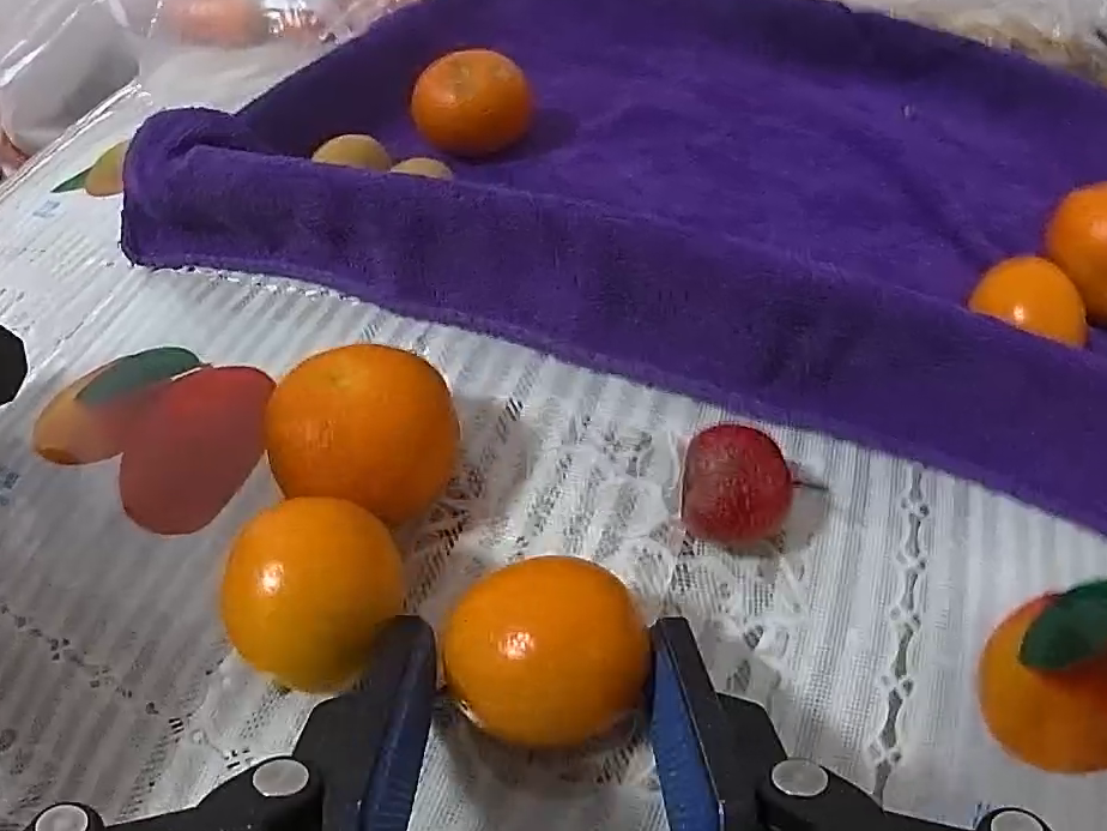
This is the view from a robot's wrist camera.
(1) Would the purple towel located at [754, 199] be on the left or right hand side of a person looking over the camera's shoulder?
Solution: right
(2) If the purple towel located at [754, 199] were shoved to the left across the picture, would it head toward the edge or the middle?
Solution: the middle
